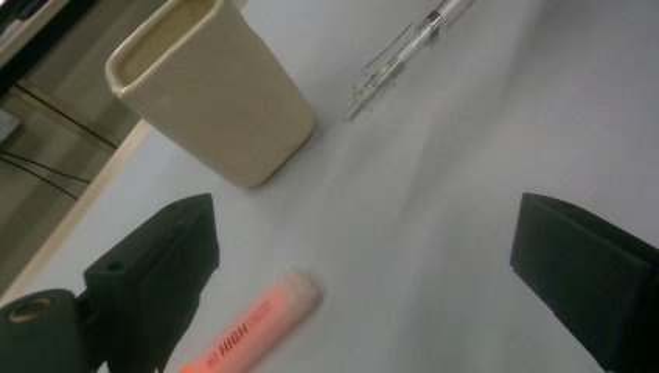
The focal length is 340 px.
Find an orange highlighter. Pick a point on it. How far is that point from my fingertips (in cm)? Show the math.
Where the fingertips would meet: at (358, 209), depth ≈ 11.4 cm
Orange highlighter: at (257, 327), depth ≈ 17.6 cm
Ahead = object depth - fingertip depth = 17.6 - 11.4 = 6.2 cm
Right of the fingertips ≈ -4.8 cm
Down from the fingertips ≈ 6.6 cm
Straight-line distance = √(ahead² + right² + down²) = √(6.2² + (-4.8)² + 6.6²) = 10.2 cm
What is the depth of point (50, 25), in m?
0.89
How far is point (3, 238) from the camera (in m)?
1.09
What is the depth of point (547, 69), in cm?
19.0
